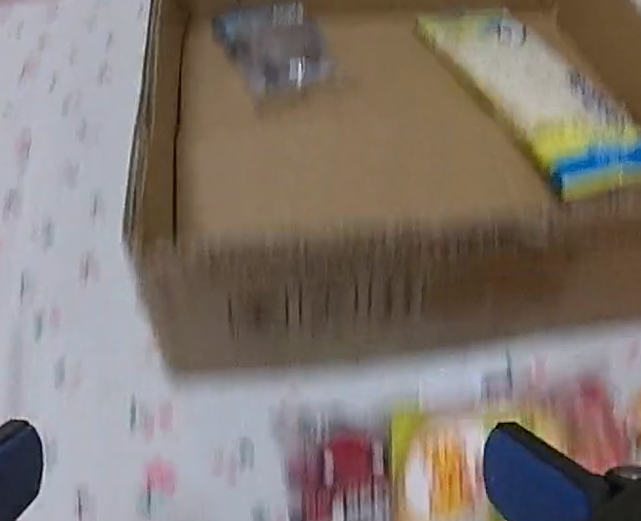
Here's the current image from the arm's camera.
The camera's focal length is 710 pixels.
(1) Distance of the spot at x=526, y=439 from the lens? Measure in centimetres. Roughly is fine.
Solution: Around 13 centimetres
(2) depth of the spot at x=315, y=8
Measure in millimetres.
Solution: Around 418 millimetres
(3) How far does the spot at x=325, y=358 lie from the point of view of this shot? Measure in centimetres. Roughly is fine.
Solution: Around 27 centimetres
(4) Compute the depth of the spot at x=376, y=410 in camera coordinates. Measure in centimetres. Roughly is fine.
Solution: Around 26 centimetres
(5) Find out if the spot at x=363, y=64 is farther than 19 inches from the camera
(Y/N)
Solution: N
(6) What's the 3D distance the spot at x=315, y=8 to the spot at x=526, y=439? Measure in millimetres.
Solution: Around 349 millimetres
